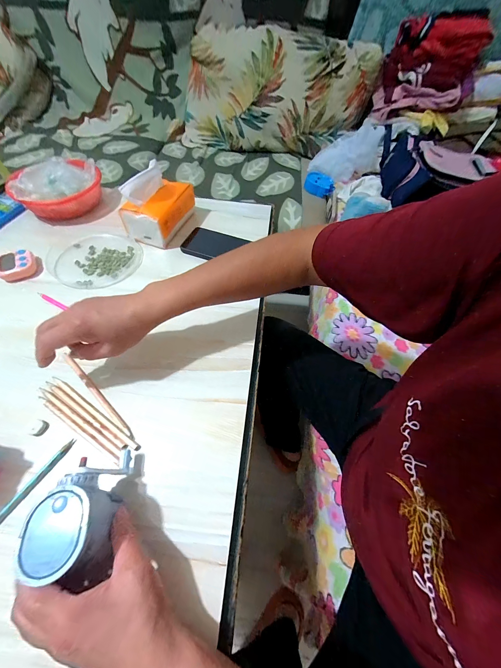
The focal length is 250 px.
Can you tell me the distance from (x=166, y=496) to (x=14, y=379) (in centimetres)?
26.5

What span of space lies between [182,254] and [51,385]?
30.4cm

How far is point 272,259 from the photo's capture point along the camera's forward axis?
0.299 meters

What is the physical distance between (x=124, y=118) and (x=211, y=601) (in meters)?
1.733

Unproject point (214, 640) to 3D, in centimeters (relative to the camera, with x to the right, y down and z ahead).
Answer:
(-3.1, 26.5, 21.8)

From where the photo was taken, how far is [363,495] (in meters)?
0.348

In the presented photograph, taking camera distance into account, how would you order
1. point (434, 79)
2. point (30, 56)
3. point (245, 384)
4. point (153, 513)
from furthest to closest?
1. point (30, 56)
2. point (434, 79)
3. point (245, 384)
4. point (153, 513)

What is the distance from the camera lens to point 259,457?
82.7cm

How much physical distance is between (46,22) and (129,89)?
33.8 centimetres

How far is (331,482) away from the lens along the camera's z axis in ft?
1.673

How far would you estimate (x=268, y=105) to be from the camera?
0.971 meters

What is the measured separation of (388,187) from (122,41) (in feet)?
4.295

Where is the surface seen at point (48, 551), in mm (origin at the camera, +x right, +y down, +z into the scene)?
(-151, 162, 188)

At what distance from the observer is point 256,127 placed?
1032 mm

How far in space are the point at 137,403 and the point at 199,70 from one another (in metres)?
1.393

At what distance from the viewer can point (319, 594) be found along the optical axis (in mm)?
451

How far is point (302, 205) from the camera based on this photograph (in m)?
0.905

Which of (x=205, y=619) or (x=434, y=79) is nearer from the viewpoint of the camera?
(x=205, y=619)

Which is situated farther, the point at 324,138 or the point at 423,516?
the point at 324,138

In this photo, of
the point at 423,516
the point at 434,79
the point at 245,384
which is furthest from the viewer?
the point at 434,79

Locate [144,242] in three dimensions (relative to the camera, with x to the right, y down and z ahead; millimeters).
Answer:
(-210, -182, 498)

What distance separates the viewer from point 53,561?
18.4 cm

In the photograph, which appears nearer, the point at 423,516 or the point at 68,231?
the point at 423,516
